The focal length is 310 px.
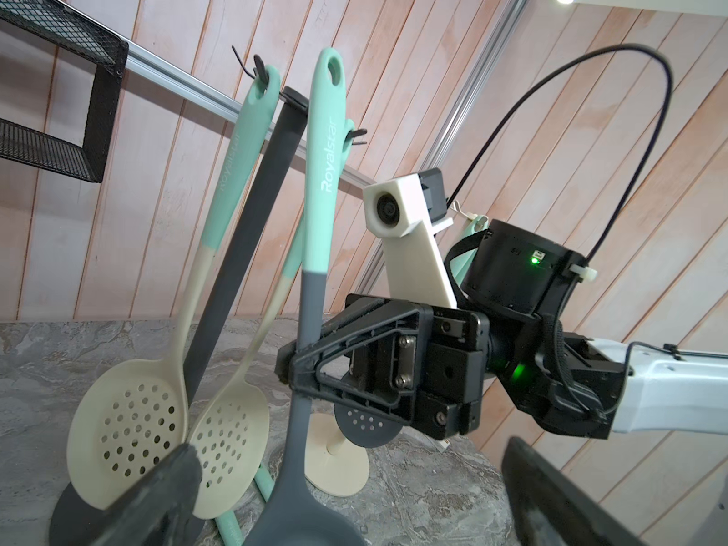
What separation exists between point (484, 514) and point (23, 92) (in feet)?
2.875

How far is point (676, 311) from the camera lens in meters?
0.606

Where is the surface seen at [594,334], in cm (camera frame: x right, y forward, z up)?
(49.3, 67.4, -12.3)

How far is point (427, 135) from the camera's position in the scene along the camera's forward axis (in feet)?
2.801

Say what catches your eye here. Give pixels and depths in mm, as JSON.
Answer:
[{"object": "mint-green handle", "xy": [322, 164], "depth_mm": 147}]

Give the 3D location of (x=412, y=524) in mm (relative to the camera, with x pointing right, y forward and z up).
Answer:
(73, 456, -354)

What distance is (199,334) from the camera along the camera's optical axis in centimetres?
24.6

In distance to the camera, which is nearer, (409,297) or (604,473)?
(409,297)

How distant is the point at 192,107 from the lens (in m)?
0.458

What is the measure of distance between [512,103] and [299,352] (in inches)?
35.65

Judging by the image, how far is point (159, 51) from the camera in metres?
0.403

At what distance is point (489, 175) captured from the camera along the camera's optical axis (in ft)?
2.726

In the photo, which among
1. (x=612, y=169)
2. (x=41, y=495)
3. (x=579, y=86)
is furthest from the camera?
(x=579, y=86)

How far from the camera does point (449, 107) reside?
33.80 inches

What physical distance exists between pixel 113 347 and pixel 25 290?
0.136 meters

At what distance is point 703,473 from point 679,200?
0.468m

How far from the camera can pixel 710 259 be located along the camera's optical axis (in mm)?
589

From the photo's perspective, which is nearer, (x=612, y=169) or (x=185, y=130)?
(x=185, y=130)
